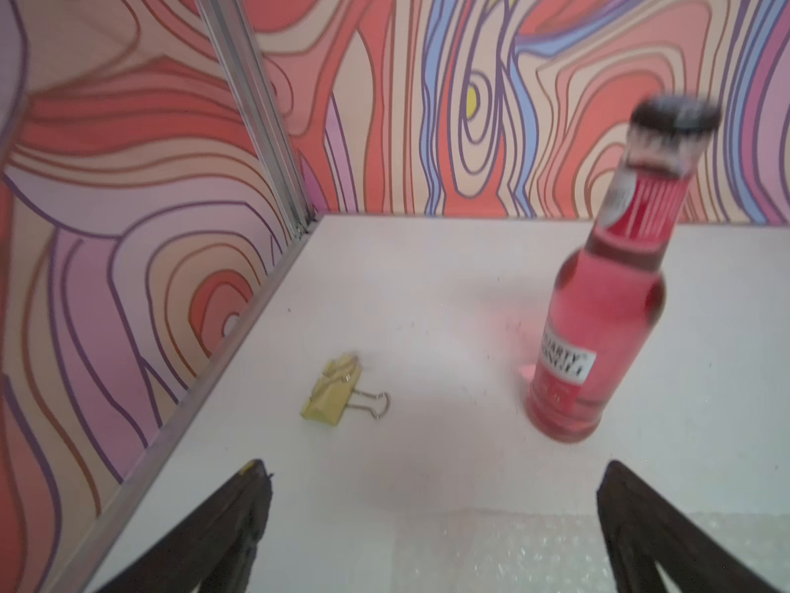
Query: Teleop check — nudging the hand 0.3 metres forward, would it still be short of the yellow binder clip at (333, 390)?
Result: No.
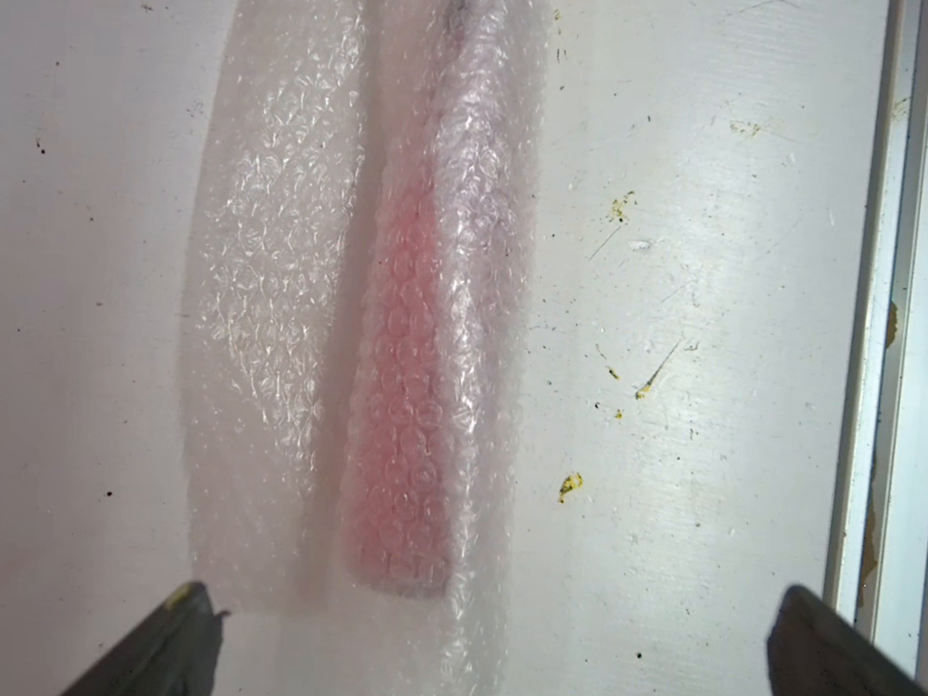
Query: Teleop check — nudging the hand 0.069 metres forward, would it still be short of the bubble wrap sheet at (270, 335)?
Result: Yes.
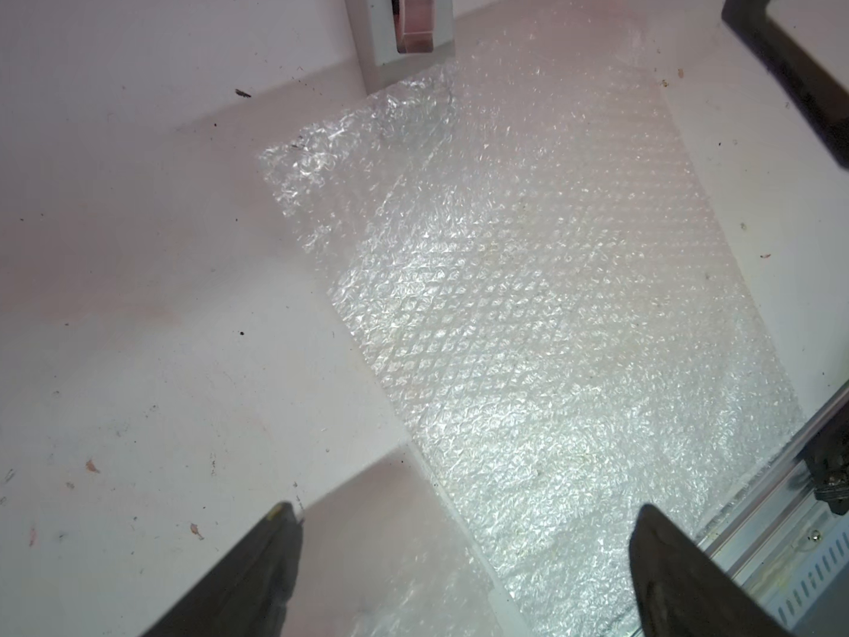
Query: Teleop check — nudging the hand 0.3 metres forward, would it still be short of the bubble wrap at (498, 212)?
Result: No.
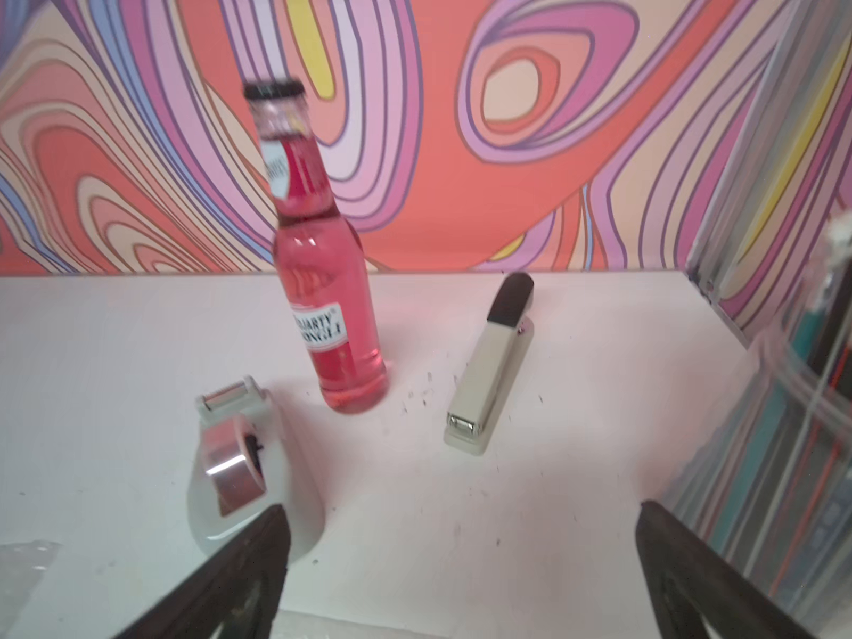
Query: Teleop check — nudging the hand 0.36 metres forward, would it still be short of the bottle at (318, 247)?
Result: No.
